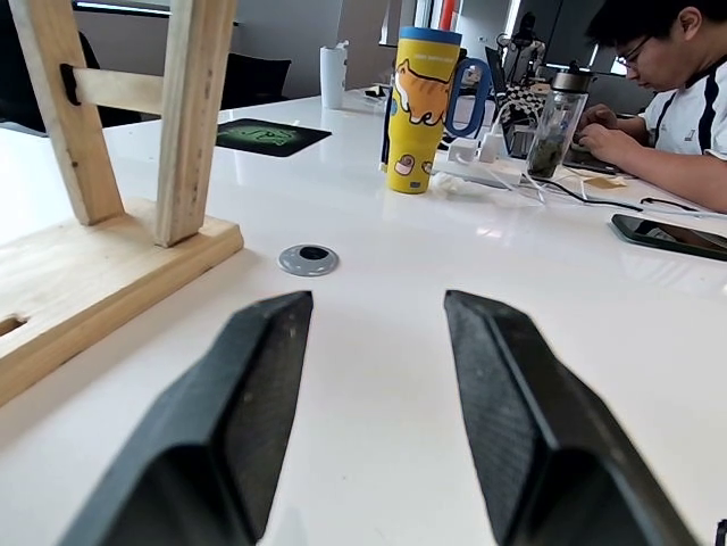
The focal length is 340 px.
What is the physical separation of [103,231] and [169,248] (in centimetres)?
6.6

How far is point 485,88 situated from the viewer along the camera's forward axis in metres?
0.491

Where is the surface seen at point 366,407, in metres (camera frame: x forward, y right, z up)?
(0.200, -0.002, -0.068)

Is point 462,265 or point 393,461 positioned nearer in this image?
point 393,461

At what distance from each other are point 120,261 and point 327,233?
0.200 m

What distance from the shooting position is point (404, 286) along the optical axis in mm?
324

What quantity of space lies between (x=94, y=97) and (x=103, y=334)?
0.554 feet

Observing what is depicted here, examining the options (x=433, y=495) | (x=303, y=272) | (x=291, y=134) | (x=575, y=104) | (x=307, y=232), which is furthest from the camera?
(x=291, y=134)

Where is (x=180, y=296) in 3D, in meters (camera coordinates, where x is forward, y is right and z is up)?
(0.277, -0.152, -0.005)

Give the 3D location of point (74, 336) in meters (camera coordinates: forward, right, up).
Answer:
(0.212, -0.181, -0.028)

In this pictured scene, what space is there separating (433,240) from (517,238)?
0.381ft

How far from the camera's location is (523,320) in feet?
0.241

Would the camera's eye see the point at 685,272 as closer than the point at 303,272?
No

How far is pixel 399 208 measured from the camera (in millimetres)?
491

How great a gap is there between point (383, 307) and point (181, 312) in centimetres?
15.7

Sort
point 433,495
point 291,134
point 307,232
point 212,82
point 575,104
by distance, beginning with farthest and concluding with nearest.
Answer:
point 291,134
point 575,104
point 307,232
point 212,82
point 433,495

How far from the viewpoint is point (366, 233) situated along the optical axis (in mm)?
409

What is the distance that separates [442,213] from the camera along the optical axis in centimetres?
49.4

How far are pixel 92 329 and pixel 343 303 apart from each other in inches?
6.74

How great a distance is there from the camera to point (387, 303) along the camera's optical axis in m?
0.298

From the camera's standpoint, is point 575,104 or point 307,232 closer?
point 307,232

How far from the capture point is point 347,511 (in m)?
0.158

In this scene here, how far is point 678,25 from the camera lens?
0.720 metres
